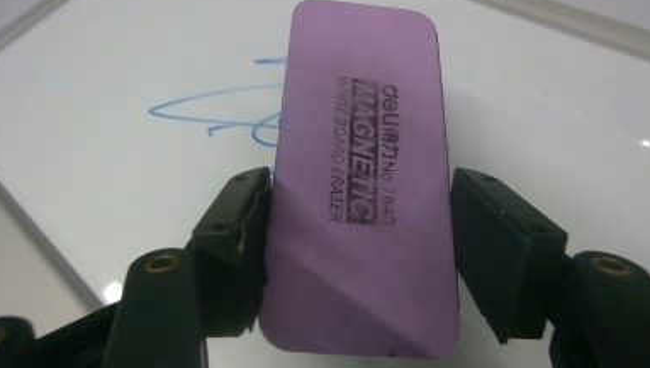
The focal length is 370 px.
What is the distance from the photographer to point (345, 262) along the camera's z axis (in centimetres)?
8.9

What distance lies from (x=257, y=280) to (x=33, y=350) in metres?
0.040

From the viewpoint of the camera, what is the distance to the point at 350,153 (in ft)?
0.319

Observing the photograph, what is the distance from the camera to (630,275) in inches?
2.45

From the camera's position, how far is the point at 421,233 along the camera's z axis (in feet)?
0.301

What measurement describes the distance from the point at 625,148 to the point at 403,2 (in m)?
0.131

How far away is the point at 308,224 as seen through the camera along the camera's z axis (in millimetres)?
91

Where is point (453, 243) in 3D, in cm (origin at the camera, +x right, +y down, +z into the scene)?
(3.3, 1.5, 9.5)

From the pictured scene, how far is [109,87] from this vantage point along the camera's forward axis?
8.34 inches

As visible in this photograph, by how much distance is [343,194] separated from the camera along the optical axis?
0.307 feet

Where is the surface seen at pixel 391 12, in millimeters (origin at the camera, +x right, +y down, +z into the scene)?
(22, -58, 123)

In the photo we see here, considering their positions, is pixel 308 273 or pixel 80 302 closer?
pixel 308 273

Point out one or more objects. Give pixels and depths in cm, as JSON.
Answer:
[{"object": "purple magnetic eraser", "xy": [358, 178], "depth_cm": 9.5}]

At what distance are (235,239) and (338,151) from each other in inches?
1.54

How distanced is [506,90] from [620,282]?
0.133 meters

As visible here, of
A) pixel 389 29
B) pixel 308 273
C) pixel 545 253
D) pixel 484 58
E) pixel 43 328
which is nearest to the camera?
pixel 545 253

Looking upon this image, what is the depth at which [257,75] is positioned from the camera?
0.654ft

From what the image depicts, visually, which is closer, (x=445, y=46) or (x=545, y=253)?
(x=545, y=253)
